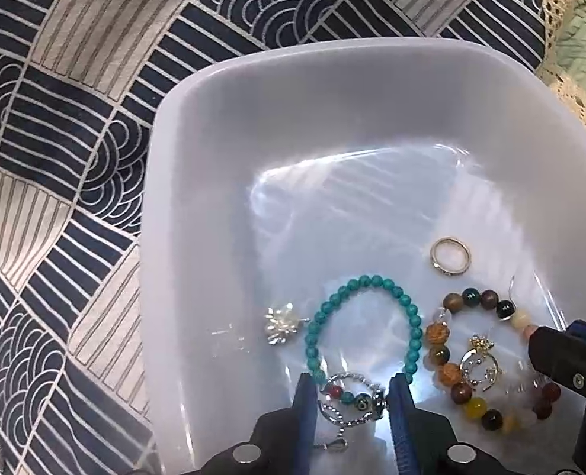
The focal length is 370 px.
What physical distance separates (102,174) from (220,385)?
173 millimetres

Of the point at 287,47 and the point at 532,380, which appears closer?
the point at 532,380

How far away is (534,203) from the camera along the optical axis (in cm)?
17.7

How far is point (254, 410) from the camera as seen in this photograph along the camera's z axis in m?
0.123

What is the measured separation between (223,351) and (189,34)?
6.74 inches

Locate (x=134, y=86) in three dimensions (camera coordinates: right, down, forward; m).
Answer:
(-0.096, -0.092, 0.191)

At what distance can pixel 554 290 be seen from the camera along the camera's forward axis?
0.160 meters

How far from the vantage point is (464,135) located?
0.218 meters

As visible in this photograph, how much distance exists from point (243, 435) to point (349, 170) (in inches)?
6.41

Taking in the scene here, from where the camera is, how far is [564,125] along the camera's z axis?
147 millimetres

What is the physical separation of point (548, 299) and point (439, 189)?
0.092 m

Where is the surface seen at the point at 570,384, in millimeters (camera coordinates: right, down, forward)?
(92, 46, 88)

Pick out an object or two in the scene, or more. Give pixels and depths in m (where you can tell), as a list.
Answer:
- silver flower charm [281,322]: 0.168 m
- turquoise bead bracelet [412,314]
- gold ring [448,254]
- white plastic tray [181,184]: 0.137 m
- multicolour bead bracelet [442,339]
- quilt [21,138]

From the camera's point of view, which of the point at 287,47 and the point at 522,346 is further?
the point at 287,47

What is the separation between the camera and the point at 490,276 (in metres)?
0.173

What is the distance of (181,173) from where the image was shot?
0.140 metres

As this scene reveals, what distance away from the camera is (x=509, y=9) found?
0.188 m

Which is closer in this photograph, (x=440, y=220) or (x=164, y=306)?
(x=164, y=306)
